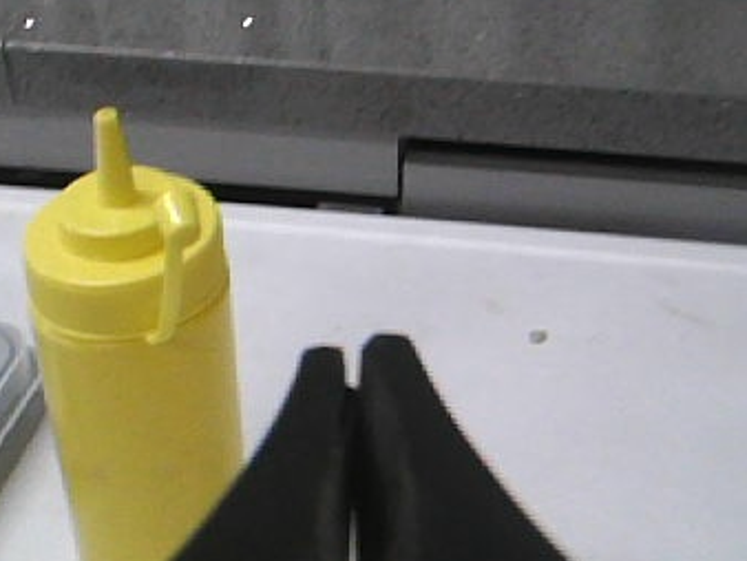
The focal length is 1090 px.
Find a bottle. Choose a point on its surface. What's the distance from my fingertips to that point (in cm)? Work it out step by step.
Where the fingertips would meet: at (383, 425), depth ~ 11.7 cm
Bottle: at (124, 250), depth ~ 32.0 cm
Ahead = object depth - fingertip depth = 32.0 - 11.7 = 20.3 cm
Right of the fingertips ~ -7.1 cm
Down from the fingertips ~ 0.4 cm
Straight-line distance = sqrt(ahead**2 + right**2 + down**2) = sqrt(20.3**2 + (-7.1)**2 + 0.4**2) = 21.5 cm
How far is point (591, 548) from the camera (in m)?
0.426
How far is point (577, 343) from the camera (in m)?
0.531
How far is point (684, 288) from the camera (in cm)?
56.7
